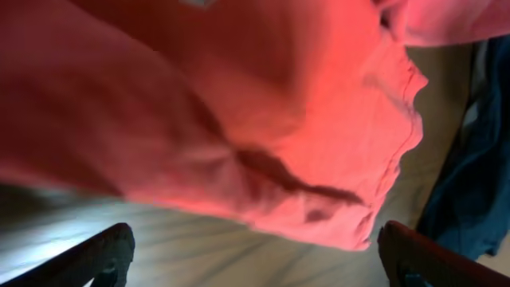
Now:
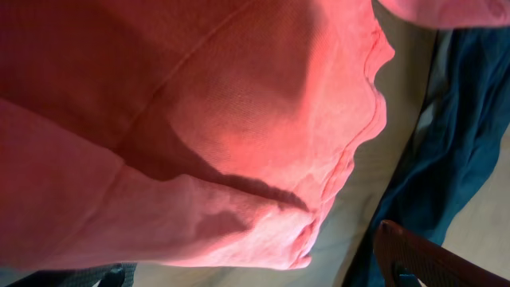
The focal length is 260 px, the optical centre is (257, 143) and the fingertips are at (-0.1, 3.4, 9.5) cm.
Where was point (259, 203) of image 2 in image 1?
[334, 202]
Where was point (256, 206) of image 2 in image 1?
[332, 204]
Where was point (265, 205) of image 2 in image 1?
[337, 203]
